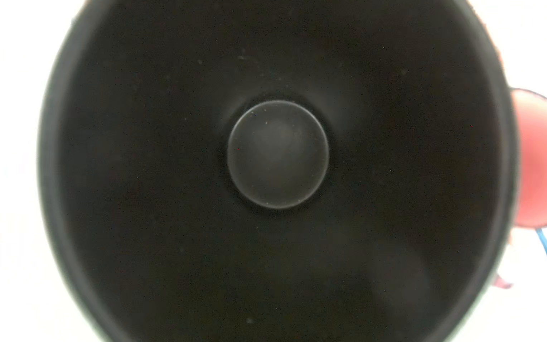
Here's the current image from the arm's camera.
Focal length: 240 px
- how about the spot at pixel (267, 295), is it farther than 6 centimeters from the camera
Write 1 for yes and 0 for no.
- 1
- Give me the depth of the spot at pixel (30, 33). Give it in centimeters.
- about 29.7 centimeters
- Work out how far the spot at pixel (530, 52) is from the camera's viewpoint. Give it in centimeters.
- about 26.9 centimeters
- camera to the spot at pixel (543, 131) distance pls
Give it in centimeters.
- about 15.0 centimeters
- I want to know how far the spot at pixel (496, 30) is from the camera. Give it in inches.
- about 10.7 inches
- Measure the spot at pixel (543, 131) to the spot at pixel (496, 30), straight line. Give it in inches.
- about 8.2 inches
